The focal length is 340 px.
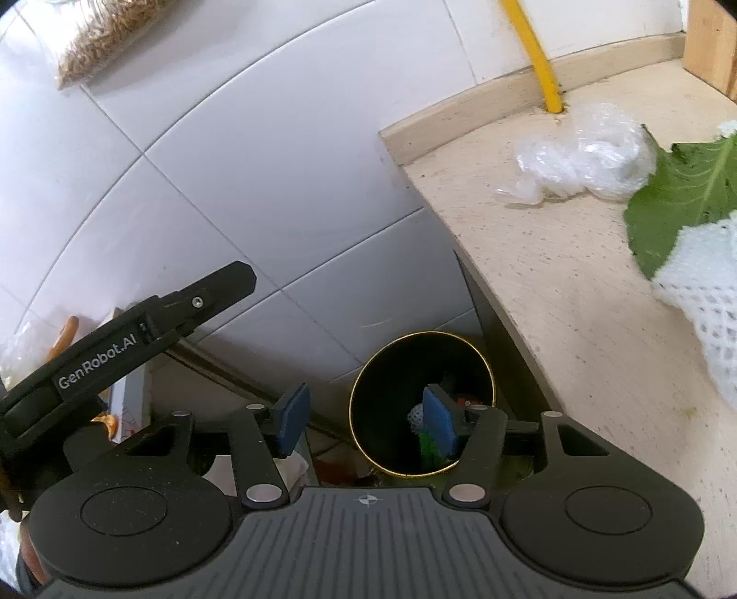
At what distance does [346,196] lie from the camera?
36.5cm

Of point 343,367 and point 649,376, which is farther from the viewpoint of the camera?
point 343,367

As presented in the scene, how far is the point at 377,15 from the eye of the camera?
22.4 cm

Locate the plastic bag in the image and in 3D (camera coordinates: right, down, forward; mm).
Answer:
(585, 156), at (158, -113, 196)

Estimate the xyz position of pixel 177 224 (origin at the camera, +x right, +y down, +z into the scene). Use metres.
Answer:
(-0.211, -0.095, 0.330)

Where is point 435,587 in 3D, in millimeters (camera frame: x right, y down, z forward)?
(9, 38, 35)

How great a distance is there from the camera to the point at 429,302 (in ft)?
1.744

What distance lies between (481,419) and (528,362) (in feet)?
0.428

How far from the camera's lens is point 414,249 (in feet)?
1.455

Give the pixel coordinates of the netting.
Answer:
(710, 295)

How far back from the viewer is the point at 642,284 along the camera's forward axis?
16.6 cm

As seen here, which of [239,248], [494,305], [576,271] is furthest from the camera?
[239,248]

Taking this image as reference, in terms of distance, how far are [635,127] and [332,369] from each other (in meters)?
0.557

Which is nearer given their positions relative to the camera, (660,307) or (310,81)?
(660,307)

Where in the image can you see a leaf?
(681, 194)

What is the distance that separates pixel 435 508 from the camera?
0.052 meters

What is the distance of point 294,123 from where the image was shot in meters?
0.289

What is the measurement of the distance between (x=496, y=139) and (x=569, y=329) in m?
0.215

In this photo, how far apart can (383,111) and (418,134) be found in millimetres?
43

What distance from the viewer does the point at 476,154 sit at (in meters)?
0.296
